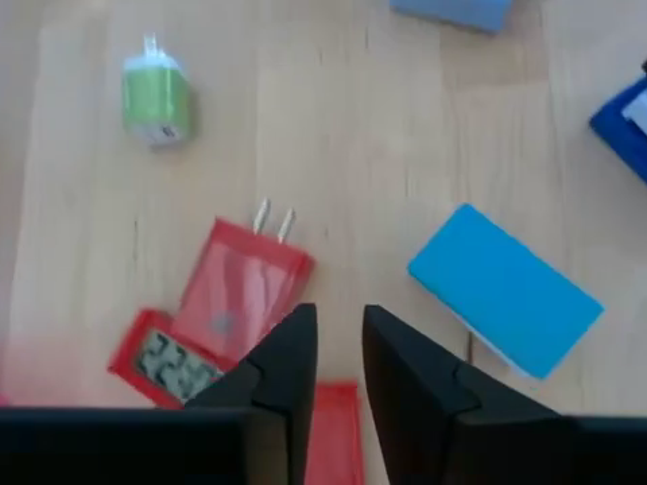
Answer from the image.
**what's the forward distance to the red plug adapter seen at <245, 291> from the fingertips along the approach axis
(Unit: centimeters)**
I'd say 7.2 centimeters.

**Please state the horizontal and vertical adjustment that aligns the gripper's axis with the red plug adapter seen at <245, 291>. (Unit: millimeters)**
It's 32 millimeters to the left and 26 millimeters down in the gripper's frame.

